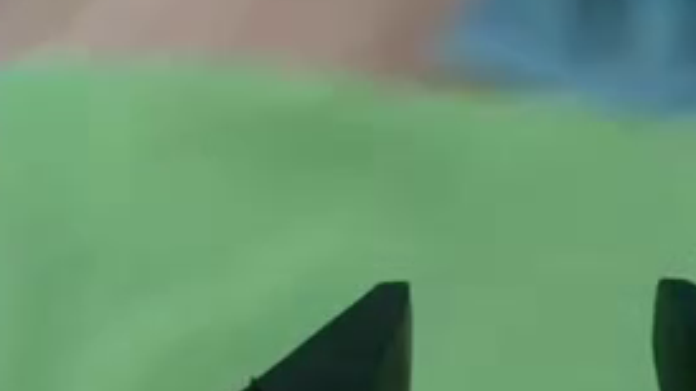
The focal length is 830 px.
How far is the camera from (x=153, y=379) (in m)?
0.209

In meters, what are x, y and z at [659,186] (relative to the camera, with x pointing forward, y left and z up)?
(0.224, -0.088, 0.003)

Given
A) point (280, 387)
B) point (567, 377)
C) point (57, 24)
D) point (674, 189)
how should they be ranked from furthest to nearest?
1. point (57, 24)
2. point (674, 189)
3. point (567, 377)
4. point (280, 387)

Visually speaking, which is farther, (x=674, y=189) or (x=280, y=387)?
(x=674, y=189)

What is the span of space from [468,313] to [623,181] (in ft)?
0.198

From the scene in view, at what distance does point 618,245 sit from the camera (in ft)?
0.707

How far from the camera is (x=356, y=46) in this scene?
261 millimetres

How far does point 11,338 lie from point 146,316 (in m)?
0.033

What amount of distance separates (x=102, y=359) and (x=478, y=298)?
0.095m

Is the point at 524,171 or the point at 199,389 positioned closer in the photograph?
the point at 199,389

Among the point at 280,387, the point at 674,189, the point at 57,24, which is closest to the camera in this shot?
the point at 280,387

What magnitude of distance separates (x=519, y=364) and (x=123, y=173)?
0.123 m

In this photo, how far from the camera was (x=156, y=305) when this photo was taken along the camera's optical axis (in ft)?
0.721

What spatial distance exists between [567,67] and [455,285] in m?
0.077

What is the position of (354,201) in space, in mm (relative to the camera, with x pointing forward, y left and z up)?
(231, -3, -2)

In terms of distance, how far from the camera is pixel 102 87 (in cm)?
26.0

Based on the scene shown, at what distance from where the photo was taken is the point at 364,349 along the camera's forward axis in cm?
8.4

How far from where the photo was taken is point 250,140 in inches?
9.65

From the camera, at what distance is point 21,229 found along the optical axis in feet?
0.773

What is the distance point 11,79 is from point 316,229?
0.110 meters

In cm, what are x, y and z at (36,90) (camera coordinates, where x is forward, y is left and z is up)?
(26.2, 9.3, 3.2)

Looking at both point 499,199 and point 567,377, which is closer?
point 567,377

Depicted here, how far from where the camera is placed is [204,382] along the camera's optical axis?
0.680 feet
